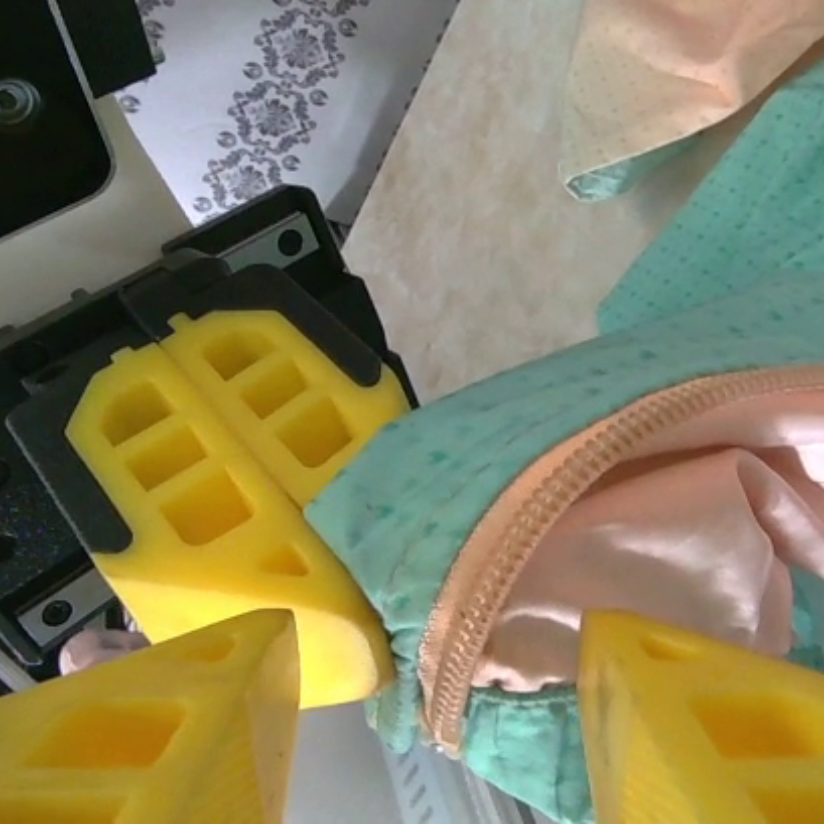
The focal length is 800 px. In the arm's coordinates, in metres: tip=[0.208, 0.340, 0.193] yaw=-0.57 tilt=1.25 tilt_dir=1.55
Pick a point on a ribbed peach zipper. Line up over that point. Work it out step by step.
Ribbed peach zipper: pixel (528, 506)
Going straight down, the gripper lands at: (438, 648)
Offset right in the image ≈ 0.015 m
Offset up in the image ≈ 0.013 m
Image right, in the arm's axes = (cos(yaw), sin(yaw)) = (cos(-0.57), sin(-0.57)) = (0.842, -0.540)
Image up, in the arm's axes = (-sin(yaw), cos(yaw)) = (0.540, 0.842)
Move = offset right * image right + offset up * image up = 0.015 * (0.842, -0.540) + 0.013 * (0.540, 0.842) = (0.020, 0.003) m
Target = tip + move = (0.208, 0.340) + (0.020, 0.003) = (0.228, 0.343) m
Distance to move = sqrt(0.020^2 + 0.003^2) = 0.02022 m
Lined up before the move (within 0.02 m)? 0.02022 >= 0.02, so no
